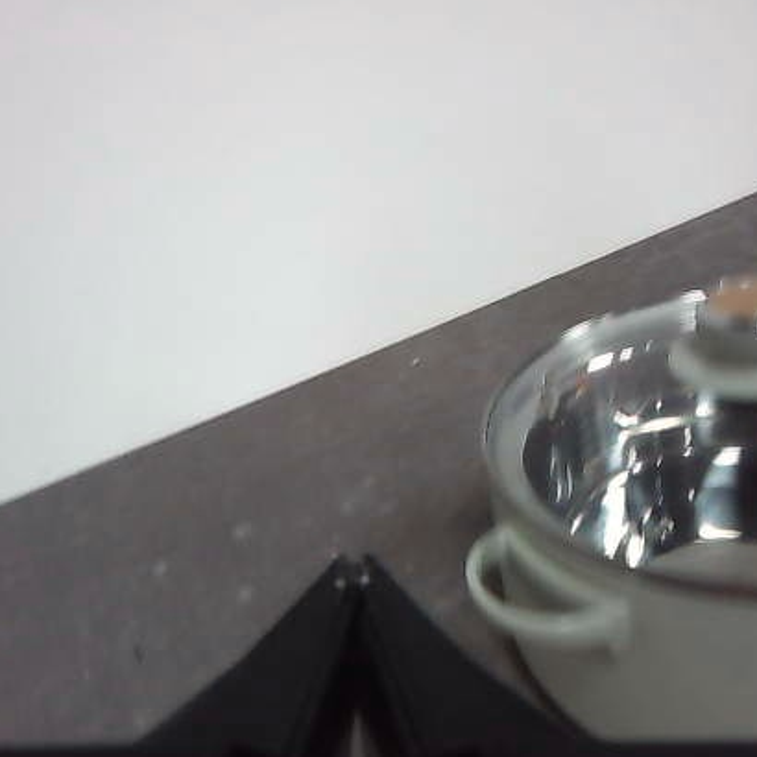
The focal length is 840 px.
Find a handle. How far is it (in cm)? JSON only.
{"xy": [600, 621], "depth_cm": 31.8}
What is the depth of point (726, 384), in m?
0.34
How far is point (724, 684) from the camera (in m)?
0.30
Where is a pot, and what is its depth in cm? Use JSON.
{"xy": [691, 593], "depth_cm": 29.5}
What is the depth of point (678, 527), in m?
0.49
